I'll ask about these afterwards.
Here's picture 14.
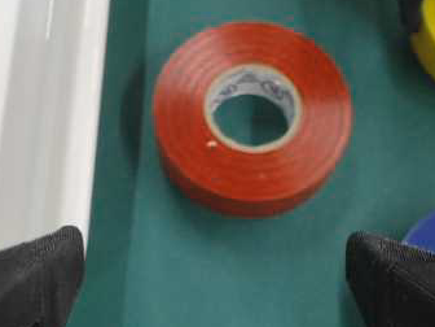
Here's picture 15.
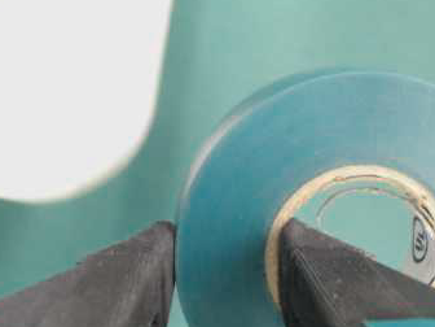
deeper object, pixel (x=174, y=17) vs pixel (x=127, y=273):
Pixel (x=174, y=17).
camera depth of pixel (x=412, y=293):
10.3 centimetres.
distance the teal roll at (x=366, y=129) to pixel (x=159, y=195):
12.5 centimetres.
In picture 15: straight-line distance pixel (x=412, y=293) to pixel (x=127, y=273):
3.9 centimetres.
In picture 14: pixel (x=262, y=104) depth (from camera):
33.2 centimetres.
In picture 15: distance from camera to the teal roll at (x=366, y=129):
14.1 centimetres.
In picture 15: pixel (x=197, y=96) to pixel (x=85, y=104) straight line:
3.5 centimetres.
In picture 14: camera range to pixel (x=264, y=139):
32.6 centimetres.
